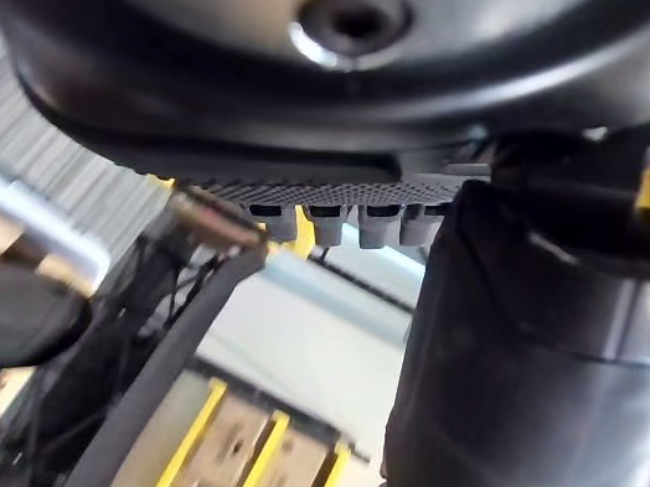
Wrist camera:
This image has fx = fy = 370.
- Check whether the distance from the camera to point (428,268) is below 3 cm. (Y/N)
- N
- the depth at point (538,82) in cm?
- ~4.3 cm
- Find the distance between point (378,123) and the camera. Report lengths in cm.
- ~4.9 cm
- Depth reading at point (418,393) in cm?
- ~5.8 cm
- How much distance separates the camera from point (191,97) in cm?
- ~5.0 cm
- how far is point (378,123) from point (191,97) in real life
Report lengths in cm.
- ~2.4 cm
